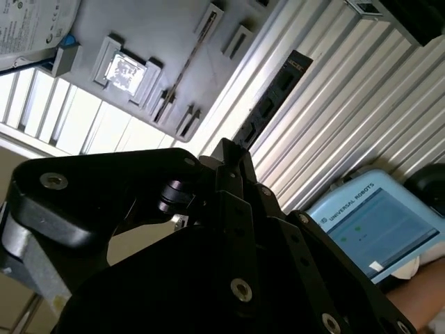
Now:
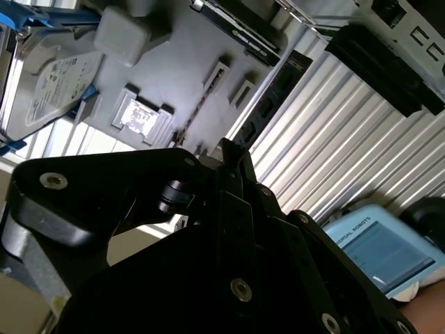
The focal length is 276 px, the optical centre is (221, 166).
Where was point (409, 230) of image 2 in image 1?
[413, 199]
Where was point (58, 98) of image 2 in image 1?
[28, 36]
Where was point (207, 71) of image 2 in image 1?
[198, 15]
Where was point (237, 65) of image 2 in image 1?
[231, 10]
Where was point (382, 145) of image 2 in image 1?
[387, 105]
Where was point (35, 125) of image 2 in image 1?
[2, 63]
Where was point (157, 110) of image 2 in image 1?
[144, 63]
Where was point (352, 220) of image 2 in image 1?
[355, 188]
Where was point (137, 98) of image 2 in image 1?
[121, 49]
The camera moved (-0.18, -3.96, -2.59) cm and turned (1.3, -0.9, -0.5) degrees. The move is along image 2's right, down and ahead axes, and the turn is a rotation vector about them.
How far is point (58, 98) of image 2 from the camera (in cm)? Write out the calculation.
Match in image 1: (28, 36)
Lens distortion: small
With the camera's turn undone = (28, 36) rotated by (-1.3, 0.9, 0.5) degrees = (37, 43)
Disparity in y = 43 - 98 = -55 px
Pixels from centre = 43 - 166 = -123 px
Depth = (focal length * move down - pixels from centre * move ahead) / disparity = (276 * (-3.96) - (-123) * (-2.59)) / (-55) = (-1092.96 - 318.57) / (-55) = -1411.53 / (-55) = 25.7 cm
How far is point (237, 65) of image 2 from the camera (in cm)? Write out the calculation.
Match in image 1: (231, 10)
Lens distortion: small
With the camera's turn undone = (231, 10) rotated by (-1.3, 0.9, 0.5) degrees = (237, 18)
Disparity in y = 18 - 65 = -47 px
Pixels from centre = 18 - 166 = -148 px
Depth = (focal length * move down - pixels from centre * move ahead) / disparity = (276 * (-3.96) - (-148) * (-2.59)) / (-47) = (-1092.96 - 383.32) / (-47) = -1476.28 / (-47) = 31.4 cm
